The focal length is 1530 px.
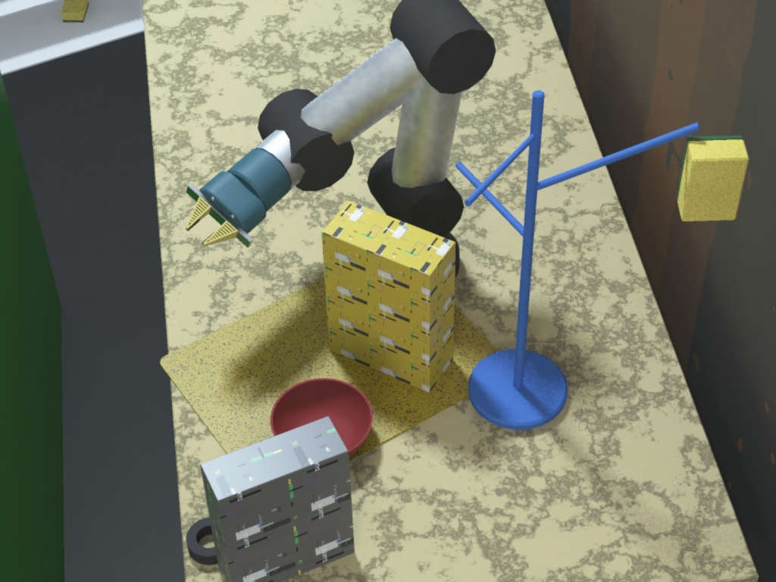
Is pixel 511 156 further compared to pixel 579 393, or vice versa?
pixel 579 393

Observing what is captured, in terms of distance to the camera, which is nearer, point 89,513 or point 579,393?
point 579,393

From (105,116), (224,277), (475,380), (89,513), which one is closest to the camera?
(475,380)

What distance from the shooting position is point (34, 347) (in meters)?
2.86

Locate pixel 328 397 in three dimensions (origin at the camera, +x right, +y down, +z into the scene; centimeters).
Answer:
(-7.7, 13.8, 199.3)

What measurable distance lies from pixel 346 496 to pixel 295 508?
0.211 feet

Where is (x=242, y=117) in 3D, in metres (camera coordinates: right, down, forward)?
(-0.229, -0.272, 2.406)

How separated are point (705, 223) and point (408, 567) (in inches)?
24.26

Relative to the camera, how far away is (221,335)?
2094mm

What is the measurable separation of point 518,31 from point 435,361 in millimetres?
774

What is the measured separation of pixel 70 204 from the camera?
3567 mm

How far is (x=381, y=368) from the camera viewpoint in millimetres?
2039

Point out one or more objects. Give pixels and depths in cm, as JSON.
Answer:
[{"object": "box", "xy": [389, 295], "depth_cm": 192.1}, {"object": "sponge", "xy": [711, 178], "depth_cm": 169.4}]

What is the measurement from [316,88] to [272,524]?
925mm

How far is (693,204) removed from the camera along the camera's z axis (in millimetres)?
1722

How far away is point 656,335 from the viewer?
6.840 feet

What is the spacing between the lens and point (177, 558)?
2905 mm

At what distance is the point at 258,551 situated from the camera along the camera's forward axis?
1763 millimetres
